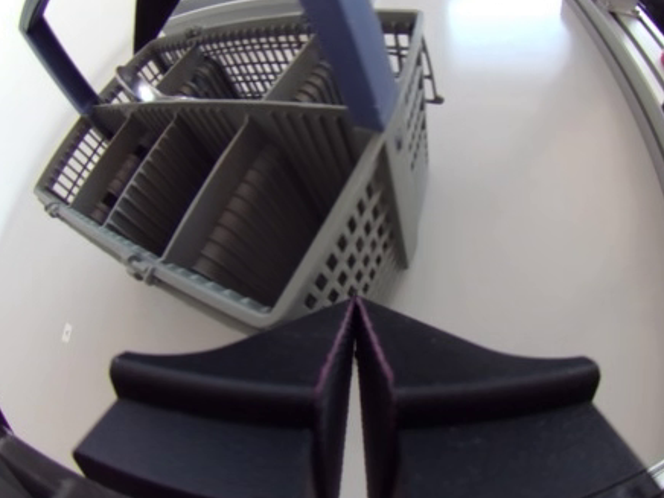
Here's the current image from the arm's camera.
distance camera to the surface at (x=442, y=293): 192 millimetres.
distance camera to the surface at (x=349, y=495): 156 millimetres.
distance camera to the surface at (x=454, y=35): 292 millimetres.
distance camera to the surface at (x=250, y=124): 146 millimetres.
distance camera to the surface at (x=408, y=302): 196 millimetres.
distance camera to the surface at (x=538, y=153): 211 millimetres.
